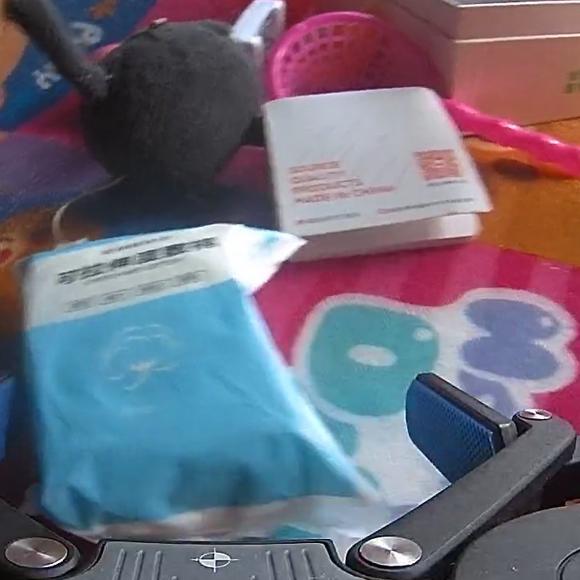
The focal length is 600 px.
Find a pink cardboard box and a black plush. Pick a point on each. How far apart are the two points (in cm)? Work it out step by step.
Pink cardboard box: at (534, 29), depth: about 25.4 cm
Black plush: at (172, 101), depth: about 23.5 cm
Gap across the image: about 18.1 cm
Depth gap = 25.4 - 23.5 = 1.9 cm
Total distance = sqrt(gap across the image^2 + depth gap^2) = sqrt(18.1^2 + 1.9^2) = 18.2 cm
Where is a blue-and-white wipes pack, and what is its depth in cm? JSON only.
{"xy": [172, 417], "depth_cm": 12.7}
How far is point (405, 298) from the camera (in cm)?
20.5
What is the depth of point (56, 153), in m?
0.322
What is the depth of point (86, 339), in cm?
14.9
